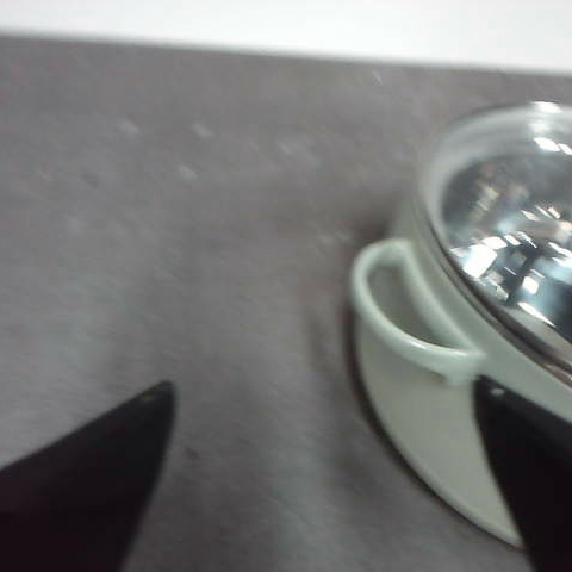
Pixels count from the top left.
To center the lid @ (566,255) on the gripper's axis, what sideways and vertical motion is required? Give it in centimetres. right 17; down 4
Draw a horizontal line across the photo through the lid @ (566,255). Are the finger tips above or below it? below
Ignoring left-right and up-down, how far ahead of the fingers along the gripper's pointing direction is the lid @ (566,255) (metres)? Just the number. 0.25
